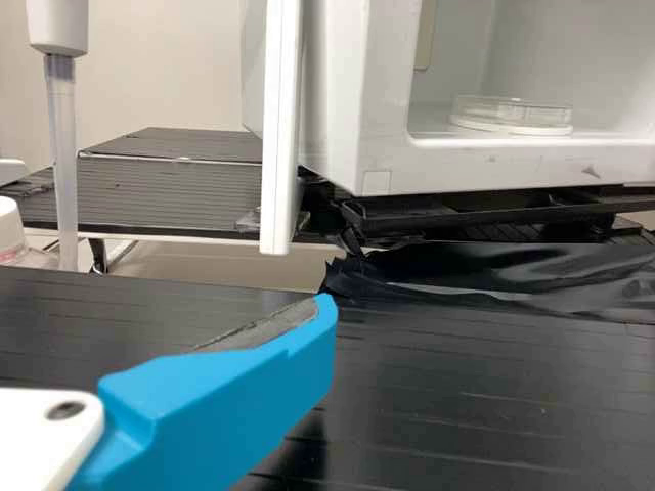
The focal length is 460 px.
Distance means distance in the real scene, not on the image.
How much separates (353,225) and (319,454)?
175mm

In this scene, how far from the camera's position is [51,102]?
294 mm

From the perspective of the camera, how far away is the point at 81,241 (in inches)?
13.89

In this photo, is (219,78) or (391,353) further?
(219,78)

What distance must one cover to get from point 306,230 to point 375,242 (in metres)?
0.06

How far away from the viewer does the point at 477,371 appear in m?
0.21

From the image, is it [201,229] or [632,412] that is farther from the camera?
[201,229]

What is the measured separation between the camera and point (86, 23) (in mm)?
297

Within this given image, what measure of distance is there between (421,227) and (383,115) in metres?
0.08

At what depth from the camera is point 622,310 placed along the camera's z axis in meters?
0.29

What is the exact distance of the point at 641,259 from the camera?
1.153 ft

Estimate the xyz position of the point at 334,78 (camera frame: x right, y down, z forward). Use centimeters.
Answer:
(0.4, -10.4, 28.8)

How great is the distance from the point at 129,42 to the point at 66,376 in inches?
33.67

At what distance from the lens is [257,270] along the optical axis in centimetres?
34.9

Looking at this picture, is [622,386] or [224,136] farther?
[224,136]

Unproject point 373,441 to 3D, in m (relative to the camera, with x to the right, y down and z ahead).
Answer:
(0.017, 0.073, 0.172)

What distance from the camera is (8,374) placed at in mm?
189

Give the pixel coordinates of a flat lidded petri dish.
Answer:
(512,115)
